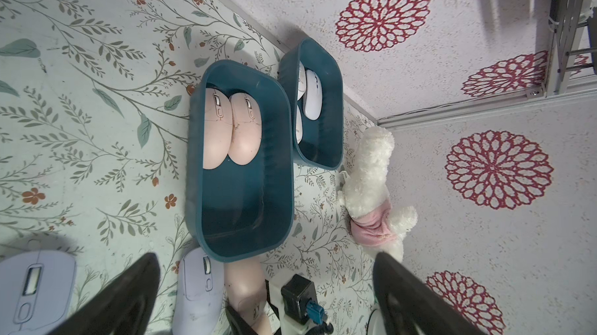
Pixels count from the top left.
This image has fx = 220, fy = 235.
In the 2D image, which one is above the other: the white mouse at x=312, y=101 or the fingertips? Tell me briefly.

In the 2D image, the white mouse at x=312, y=101 is above the fingertips.

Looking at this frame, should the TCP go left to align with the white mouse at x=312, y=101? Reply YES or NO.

NO

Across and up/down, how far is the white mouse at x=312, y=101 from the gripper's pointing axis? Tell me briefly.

Shift 9.7 cm right and 6.8 cm down.

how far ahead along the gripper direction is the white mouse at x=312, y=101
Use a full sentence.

The along-axis distance from the fingertips to the white mouse at x=312, y=101 works out to 42.4 cm.

